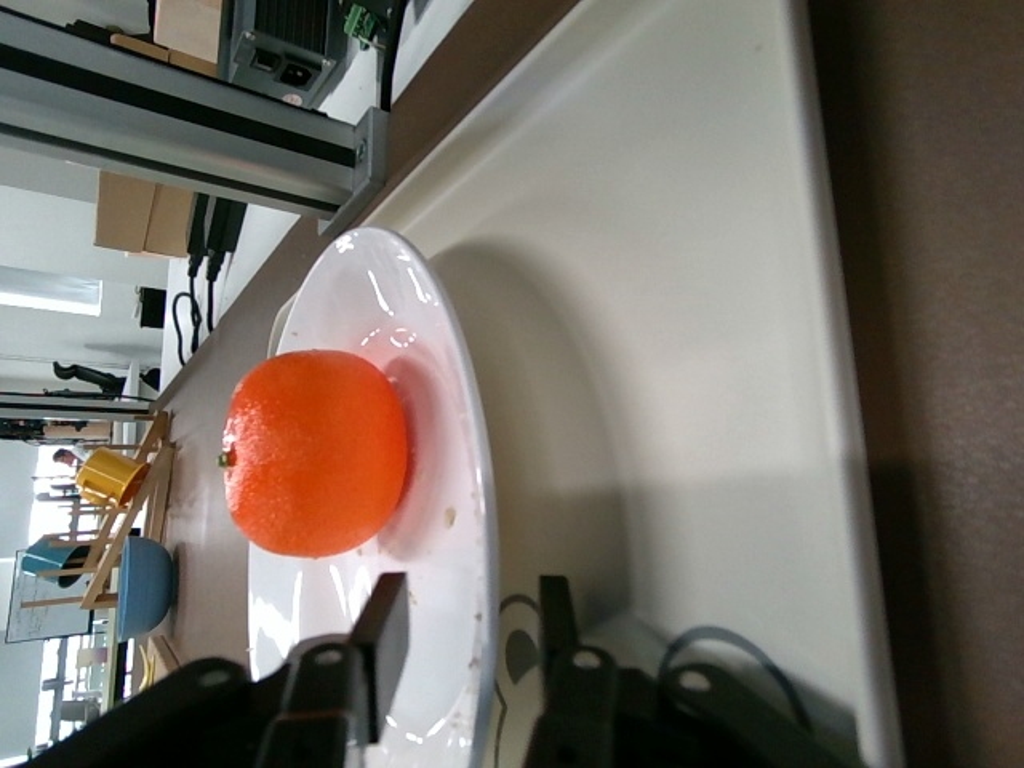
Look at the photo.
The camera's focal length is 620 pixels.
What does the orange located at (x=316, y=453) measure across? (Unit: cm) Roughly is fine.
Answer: 6 centimetres, roughly.
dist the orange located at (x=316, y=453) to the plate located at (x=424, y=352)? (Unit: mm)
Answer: About 49 millimetres.
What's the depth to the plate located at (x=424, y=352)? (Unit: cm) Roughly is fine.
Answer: Its depth is about 21 centimetres.
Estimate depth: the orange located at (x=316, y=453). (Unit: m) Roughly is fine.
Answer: It's roughly 0.20 metres from the lens.
